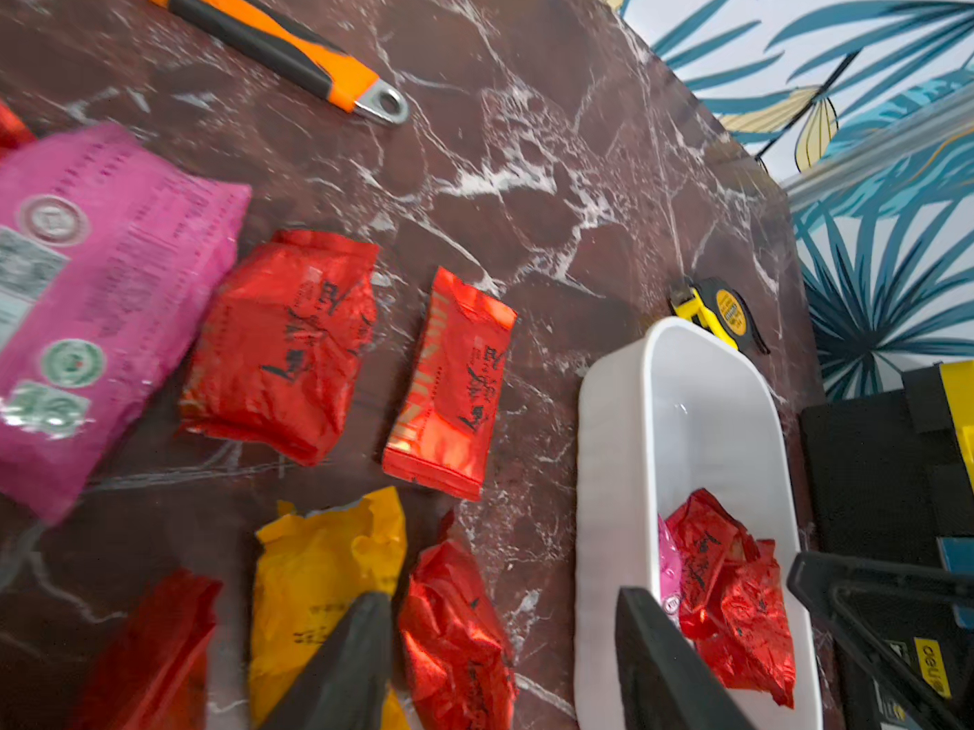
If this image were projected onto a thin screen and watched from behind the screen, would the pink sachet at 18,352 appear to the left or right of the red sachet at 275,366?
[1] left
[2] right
[2]
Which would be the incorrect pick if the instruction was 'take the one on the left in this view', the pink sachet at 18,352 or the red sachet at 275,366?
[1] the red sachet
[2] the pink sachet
[1]
